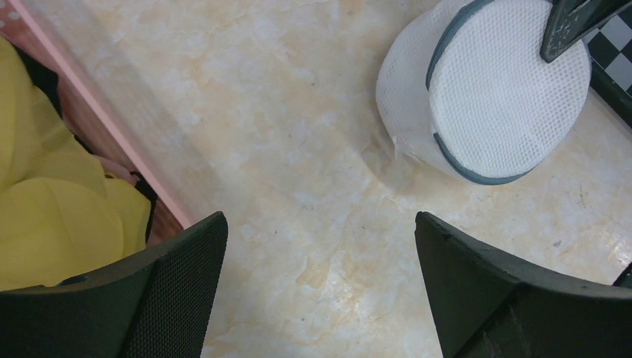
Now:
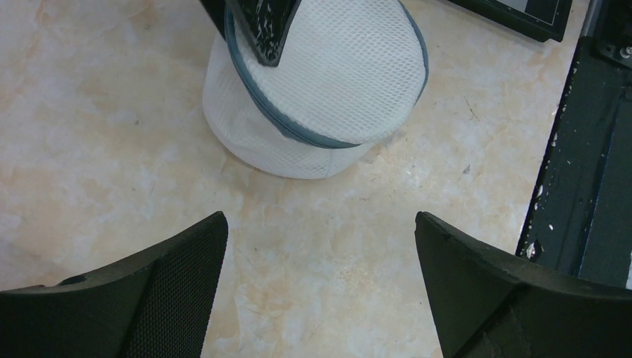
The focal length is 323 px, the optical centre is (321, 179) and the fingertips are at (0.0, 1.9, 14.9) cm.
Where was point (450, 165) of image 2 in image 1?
[544, 234]
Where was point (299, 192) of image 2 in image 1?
[415, 198]
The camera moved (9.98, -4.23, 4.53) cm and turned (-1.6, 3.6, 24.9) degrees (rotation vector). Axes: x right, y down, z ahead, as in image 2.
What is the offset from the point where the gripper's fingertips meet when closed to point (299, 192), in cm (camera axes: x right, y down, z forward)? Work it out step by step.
In image 1: (415, 198)
Lens distortion: small
Corrected for the turn = (415, 198) rotated by (1.6, -3.6, -24.9) degrees = (391, 153)
Shift in x = 391 - 299 = 92 px
Pixels from centre = 391 - 321 = 70 px
Depth = (focal length * move right - pixels from centre * move ahead) / shift = (323 * 9.98 - 70 * 4.53) / 92 = (3223.54 - 317.1) / 92 = 2906.44 / 92 = 31.6 cm
Right of the camera = (x - centre x) * depth / focal length = (299 - 321) * 31.6 / 323 = -2.2 cm
Down from the camera = (y - centre y) * depth / focal length = (192 - 179) * 31.6 / 323 = 1.3 cm
Offset = (right, down, depth) - fingertips = (-2.2, 1.3, 31.6) - (0.0, 1.9, 14.9) = (-2.2, -0.6, 16.7) cm
Would closing now pinch that exact spot? no
